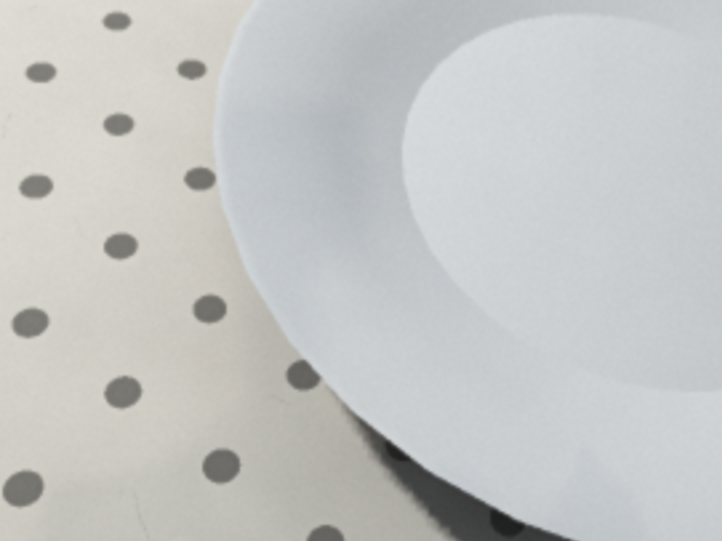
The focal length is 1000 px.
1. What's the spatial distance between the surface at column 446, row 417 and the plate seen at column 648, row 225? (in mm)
101mm
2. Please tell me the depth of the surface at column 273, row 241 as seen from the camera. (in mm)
264mm
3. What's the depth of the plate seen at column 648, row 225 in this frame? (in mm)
300mm
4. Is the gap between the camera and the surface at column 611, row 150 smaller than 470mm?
yes
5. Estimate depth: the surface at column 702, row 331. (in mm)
280mm
